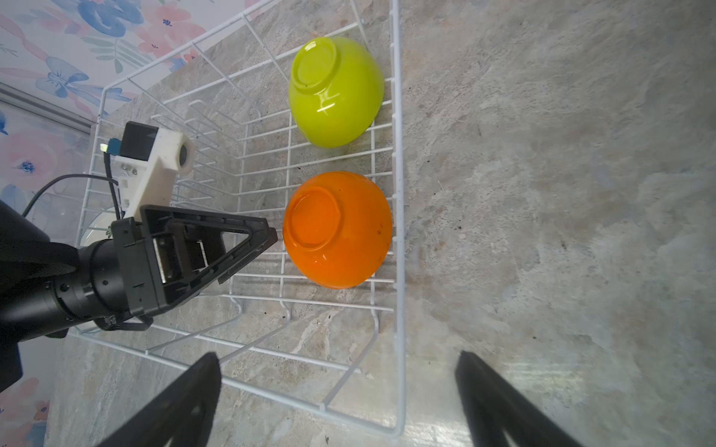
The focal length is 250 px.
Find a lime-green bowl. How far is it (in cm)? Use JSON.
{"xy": [335, 91], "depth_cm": 24.3}
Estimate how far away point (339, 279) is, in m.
0.21
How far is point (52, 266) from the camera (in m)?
0.18
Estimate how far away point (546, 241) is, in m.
0.21
